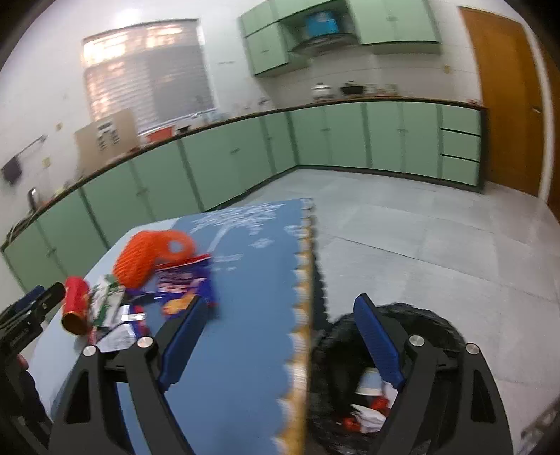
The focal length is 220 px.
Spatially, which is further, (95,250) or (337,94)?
(337,94)

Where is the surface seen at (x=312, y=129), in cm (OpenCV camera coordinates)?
(36.8, -110.6, 226.3)

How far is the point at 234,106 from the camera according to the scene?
237.9 centimetres

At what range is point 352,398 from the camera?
1.196ft

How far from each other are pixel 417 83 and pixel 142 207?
9.470 ft

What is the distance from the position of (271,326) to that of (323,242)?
1.03 m

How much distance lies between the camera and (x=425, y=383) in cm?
4.2

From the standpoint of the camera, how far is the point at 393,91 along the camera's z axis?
5.099 feet

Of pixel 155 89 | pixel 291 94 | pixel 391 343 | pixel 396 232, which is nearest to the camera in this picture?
pixel 391 343

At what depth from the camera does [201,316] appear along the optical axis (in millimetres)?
101

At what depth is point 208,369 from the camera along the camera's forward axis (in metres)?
0.18

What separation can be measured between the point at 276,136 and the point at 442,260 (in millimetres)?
2057

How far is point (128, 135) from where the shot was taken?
53.87 inches

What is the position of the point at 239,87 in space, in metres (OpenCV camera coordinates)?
(-0.520, -1.824, 2.369)

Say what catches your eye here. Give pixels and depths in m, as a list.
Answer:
- paper cup (369,385): 0.389 m
- black bin (433,323): 0.346 m

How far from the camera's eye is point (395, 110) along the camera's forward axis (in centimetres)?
154.8

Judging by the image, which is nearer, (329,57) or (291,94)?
(329,57)

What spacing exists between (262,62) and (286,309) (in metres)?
3.04
